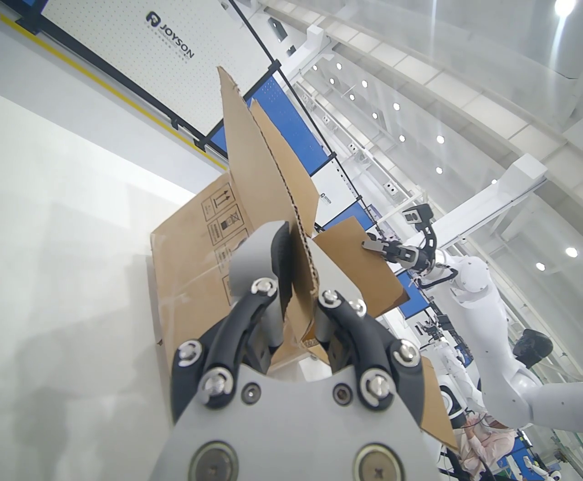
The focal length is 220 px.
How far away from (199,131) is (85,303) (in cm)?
248.7

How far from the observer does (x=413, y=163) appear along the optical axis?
23.083ft

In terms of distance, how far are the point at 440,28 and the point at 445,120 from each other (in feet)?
7.714

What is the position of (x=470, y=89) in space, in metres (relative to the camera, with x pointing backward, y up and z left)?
(-5.413, 4.023, -4.597)

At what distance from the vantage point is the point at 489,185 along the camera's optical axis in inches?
228.64

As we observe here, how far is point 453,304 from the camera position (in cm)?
51.2

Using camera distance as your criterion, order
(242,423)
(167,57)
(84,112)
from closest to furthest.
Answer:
(242,423) < (84,112) < (167,57)

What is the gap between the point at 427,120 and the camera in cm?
637.4

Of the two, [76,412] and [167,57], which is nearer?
[76,412]

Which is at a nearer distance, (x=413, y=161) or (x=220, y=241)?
(x=220, y=241)

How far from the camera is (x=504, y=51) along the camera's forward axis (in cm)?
429.2

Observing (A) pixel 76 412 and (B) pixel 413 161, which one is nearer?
(A) pixel 76 412

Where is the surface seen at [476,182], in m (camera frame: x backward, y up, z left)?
(-6.058, 1.670, -5.151)

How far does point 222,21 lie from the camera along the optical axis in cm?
164.2

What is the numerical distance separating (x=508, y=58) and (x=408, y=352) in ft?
25.160

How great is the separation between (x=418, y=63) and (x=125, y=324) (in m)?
8.744

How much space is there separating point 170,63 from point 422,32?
721.9cm

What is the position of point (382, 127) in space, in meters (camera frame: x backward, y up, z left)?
(-7.502, 3.935, -2.963)

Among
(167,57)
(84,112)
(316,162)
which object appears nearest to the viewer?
(84,112)

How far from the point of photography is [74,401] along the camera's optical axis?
7.02 inches

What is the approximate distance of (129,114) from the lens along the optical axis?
1.625m

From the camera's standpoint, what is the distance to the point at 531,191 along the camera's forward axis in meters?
5.031

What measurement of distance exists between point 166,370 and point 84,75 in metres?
2.257
